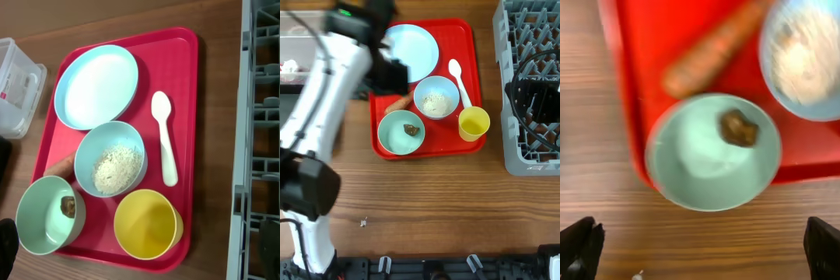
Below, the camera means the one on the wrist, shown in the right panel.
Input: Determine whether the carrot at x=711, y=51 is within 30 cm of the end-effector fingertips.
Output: yes
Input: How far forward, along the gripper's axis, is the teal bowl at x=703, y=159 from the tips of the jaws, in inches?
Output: Looks like 6.6 in.
